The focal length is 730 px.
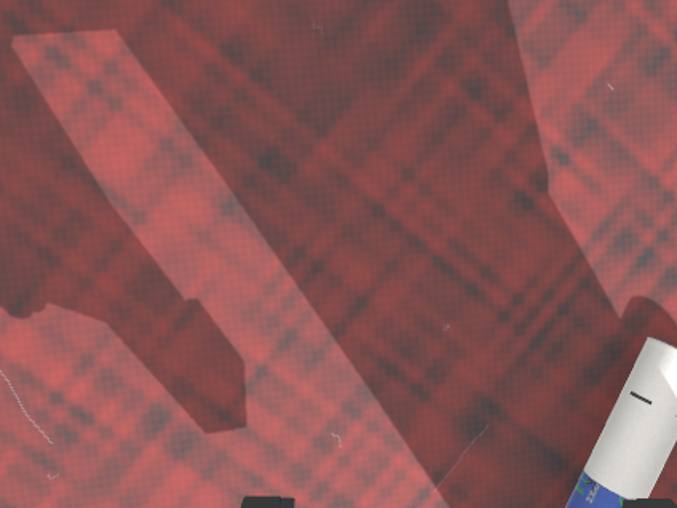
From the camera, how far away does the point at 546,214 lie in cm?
16.0

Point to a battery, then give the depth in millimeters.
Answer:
[631, 449], 156 millimeters

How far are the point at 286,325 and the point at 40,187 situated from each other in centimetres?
5.6

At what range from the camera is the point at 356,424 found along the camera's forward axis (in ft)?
0.525

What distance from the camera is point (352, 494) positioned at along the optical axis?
0.531ft

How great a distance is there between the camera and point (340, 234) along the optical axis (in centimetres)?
15.4

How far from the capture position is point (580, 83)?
157 mm

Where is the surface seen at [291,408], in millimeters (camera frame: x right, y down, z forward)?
(-10, 33, 157)

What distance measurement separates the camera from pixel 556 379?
0.165m

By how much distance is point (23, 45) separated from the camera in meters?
0.141

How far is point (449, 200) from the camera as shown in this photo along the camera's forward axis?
0.156 m

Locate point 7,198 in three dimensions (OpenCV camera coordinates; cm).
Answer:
(-6.5, -1.1, 14.4)
